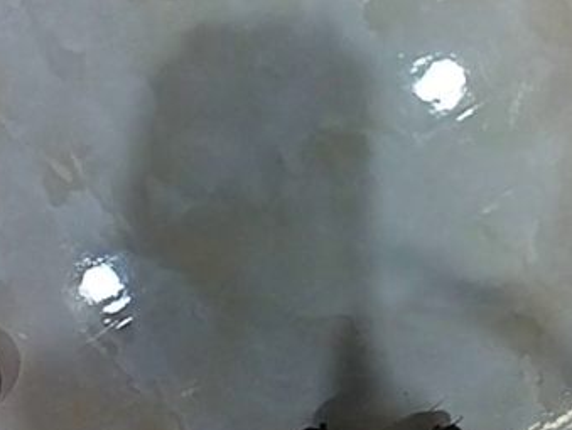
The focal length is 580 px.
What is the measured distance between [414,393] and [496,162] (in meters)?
0.043

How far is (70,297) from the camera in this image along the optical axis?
101mm

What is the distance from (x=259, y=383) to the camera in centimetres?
10.0

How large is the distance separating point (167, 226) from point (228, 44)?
0.032 metres

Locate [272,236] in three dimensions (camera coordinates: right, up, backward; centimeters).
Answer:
(-0.2, -0.4, -9.5)

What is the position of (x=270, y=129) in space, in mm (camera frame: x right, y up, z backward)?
(-2, 14, -92)

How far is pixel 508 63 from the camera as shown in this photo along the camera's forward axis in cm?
8.6

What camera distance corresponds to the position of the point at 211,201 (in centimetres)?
9.5

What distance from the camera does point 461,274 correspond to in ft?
0.303

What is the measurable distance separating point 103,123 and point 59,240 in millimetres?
23

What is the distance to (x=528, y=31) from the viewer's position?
8.4 cm

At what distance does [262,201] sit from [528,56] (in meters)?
0.050

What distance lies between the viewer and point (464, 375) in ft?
0.312

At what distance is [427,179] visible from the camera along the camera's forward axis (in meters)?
0.090

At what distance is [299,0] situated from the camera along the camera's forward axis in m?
0.088

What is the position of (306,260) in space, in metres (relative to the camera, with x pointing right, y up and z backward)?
(0.003, -0.007, -0.095)

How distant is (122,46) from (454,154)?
5.8cm

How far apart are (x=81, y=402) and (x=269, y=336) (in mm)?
41
